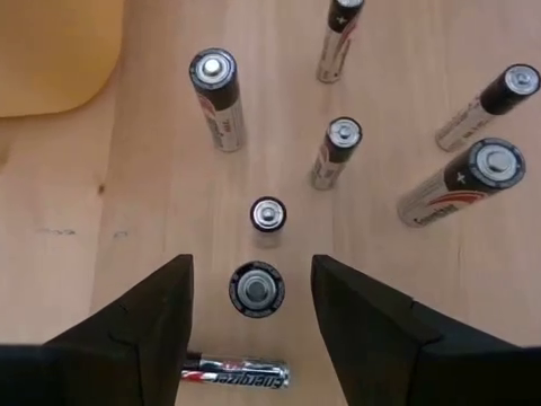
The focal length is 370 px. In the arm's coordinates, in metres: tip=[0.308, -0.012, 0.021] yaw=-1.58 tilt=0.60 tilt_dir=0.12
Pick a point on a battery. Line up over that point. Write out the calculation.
Battery: pixel (512, 88)
Going straight down, the gripper lands at: (260, 270)
Offset right in the picture: about 0.071 m
Offset up in the picture: about 0.049 m
Picture right, in the arm's axes = (cos(yaw), sin(yaw)) = (cos(-1.58), sin(-1.58)) = (-0.009, -1.000)
Picture up, in the arm's axes = (-sin(yaw), cos(yaw)) = (1.000, -0.009)
Move = offset right * picture right + offset up * picture up = 0.071 * (-0.009, -1.000) + 0.049 * (1.000, -0.009) = (0.048, -0.071) m
Target = tip + move = (0.308, -0.012) + (0.048, -0.071) = (0.356, -0.083) m
Distance to move = sqrt(0.048^2 + (-0.071)^2) = 0.086 m
Lined up before the move (within 0.02 m)? 0.086 >= 0.02, so no
